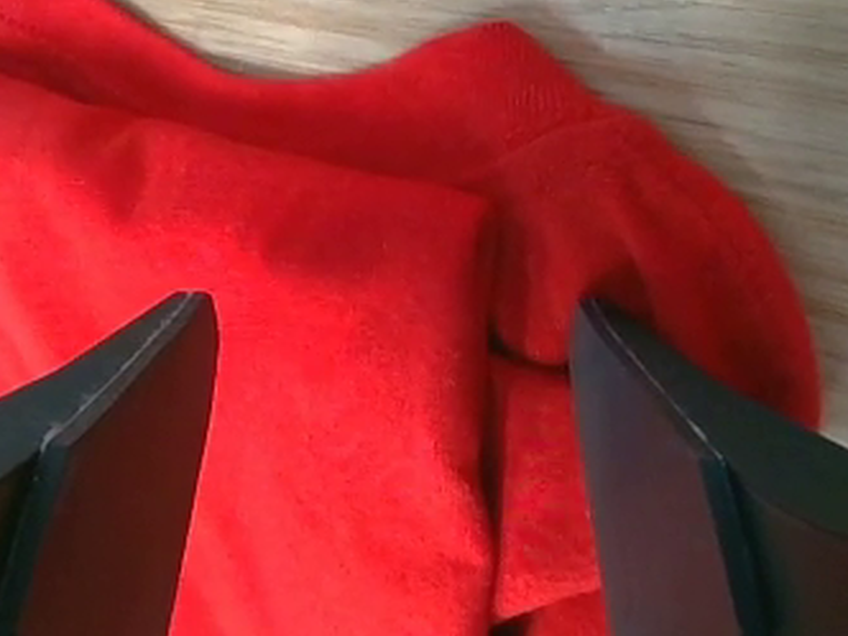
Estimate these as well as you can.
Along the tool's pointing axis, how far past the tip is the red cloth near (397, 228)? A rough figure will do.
11 mm
